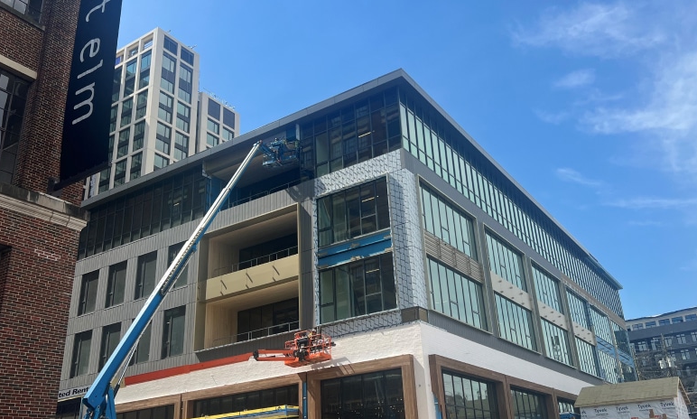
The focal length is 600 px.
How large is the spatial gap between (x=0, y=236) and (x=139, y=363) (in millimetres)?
27688

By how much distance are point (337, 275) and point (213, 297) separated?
9534 millimetres

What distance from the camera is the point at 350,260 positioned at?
3292 cm

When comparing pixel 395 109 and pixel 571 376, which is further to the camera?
pixel 571 376

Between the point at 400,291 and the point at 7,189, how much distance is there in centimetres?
1966

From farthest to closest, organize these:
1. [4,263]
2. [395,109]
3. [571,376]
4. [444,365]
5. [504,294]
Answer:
[571,376], [504,294], [395,109], [444,365], [4,263]

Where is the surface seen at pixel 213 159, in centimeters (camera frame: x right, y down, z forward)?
(-933, -347, 4165)

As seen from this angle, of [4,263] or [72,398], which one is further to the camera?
[72,398]

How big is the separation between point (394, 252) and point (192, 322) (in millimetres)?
14783

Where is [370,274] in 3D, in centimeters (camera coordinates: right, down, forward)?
(120, 347, 3218)

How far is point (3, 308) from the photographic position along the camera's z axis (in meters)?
14.1

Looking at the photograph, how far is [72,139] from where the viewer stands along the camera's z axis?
53.5 feet

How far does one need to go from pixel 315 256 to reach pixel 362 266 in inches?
125

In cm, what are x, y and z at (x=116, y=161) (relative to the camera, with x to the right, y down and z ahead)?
(-3069, -641, 8016)

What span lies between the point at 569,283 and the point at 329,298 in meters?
32.7

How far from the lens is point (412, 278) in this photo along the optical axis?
30.4m

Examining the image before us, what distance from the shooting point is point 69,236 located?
15.9m

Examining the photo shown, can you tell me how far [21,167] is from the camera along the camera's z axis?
51.0 ft

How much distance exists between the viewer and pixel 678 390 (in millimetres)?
38190

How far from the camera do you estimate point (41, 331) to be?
14.7 meters

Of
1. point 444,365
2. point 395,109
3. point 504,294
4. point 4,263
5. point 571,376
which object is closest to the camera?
point 4,263

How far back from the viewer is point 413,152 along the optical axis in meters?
34.9

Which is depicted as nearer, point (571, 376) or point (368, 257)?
point (368, 257)
